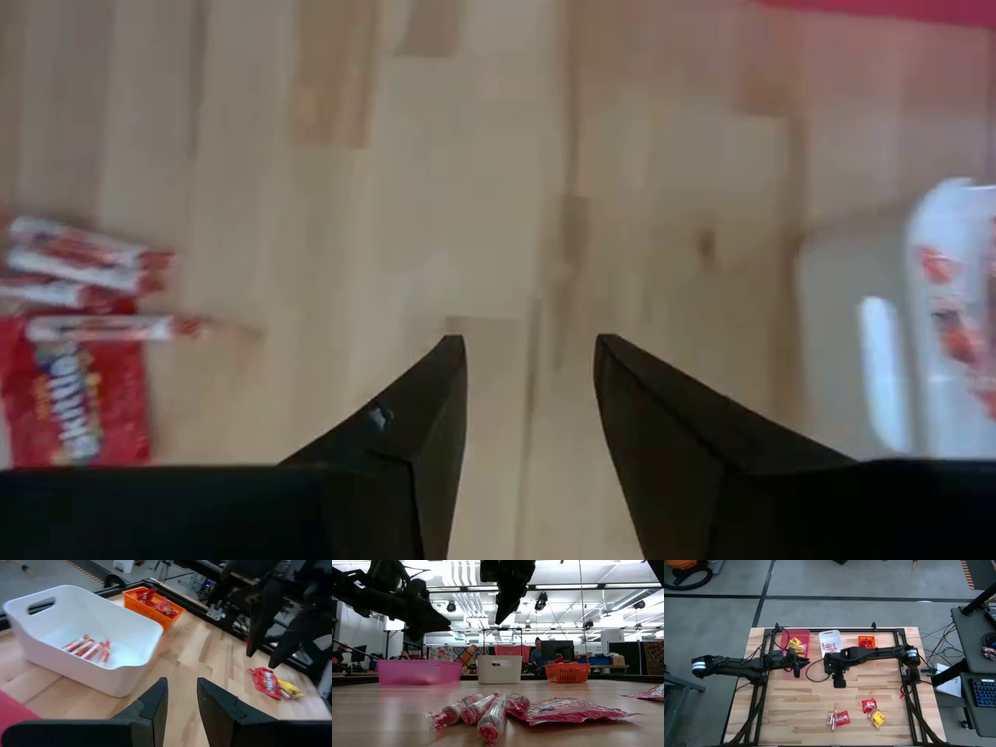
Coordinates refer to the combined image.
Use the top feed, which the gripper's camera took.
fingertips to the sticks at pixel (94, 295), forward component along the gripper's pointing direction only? 129 millimetres.
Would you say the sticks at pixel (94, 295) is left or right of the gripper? Left.
